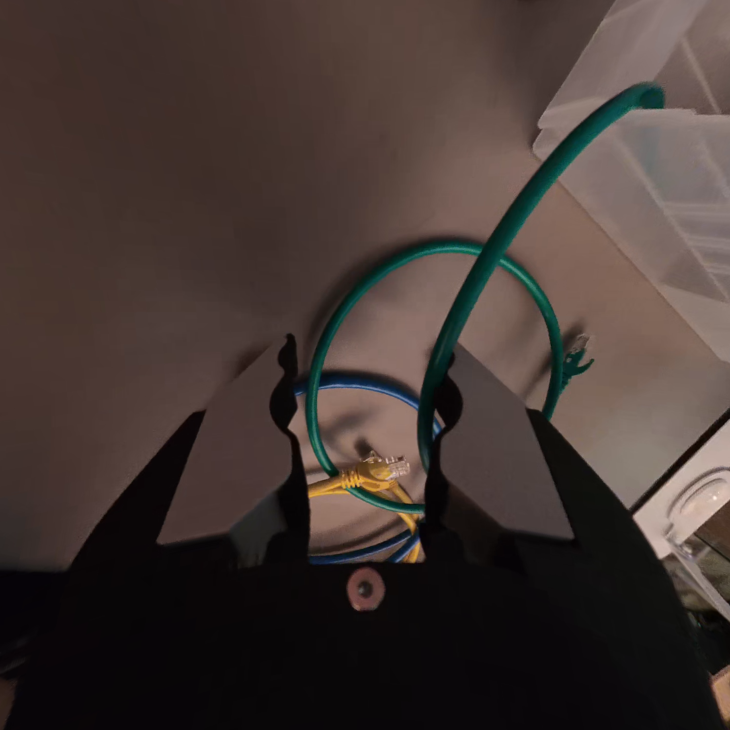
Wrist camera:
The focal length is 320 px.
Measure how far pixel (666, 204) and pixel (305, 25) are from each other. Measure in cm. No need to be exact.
15 centimetres.

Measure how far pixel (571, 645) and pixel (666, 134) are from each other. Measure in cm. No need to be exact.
13 centimetres.

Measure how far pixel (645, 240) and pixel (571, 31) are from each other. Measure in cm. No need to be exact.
10 centimetres.

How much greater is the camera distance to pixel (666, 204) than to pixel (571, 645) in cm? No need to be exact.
8 centimetres.

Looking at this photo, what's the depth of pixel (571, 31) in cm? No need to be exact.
14 centimetres.

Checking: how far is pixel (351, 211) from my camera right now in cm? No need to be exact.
14 centimetres.

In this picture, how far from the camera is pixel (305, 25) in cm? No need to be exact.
11 centimetres.

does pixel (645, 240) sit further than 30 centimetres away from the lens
No.

